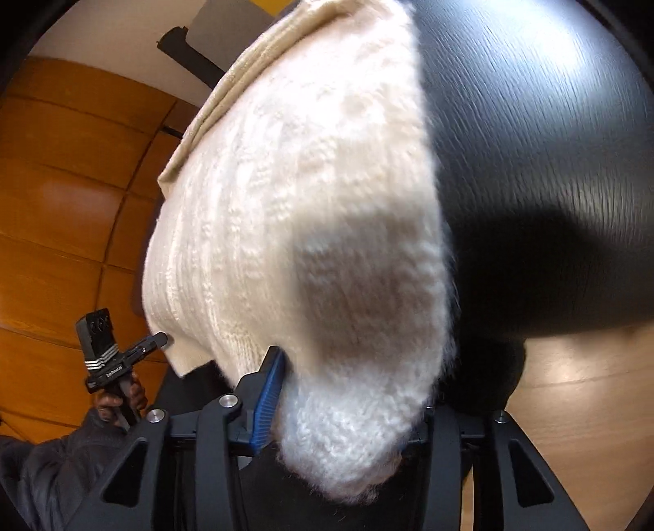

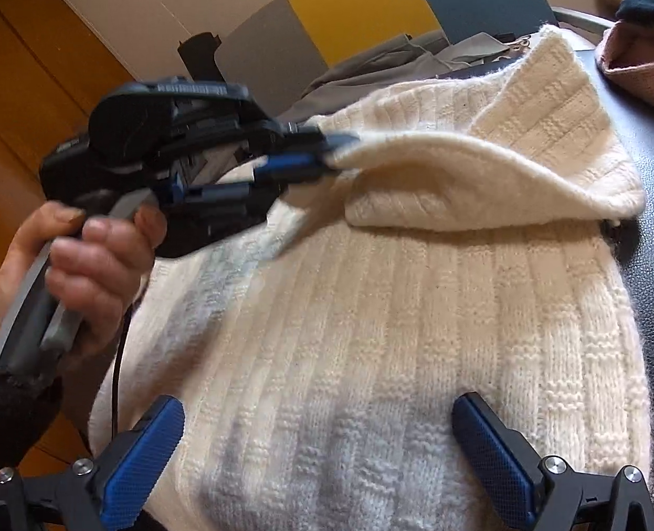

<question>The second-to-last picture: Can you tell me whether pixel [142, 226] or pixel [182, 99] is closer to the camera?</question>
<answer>pixel [142, 226]</answer>
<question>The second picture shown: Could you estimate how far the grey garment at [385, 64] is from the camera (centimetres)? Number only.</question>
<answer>75.1</answer>
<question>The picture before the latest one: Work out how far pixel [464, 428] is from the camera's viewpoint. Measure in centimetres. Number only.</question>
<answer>6.8</answer>
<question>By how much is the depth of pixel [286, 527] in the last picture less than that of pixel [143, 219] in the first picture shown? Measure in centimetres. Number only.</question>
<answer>84.9</answer>
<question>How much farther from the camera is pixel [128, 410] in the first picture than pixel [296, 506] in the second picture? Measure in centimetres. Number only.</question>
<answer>15.9</answer>
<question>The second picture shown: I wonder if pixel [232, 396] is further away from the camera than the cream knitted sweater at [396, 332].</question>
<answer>yes</answer>
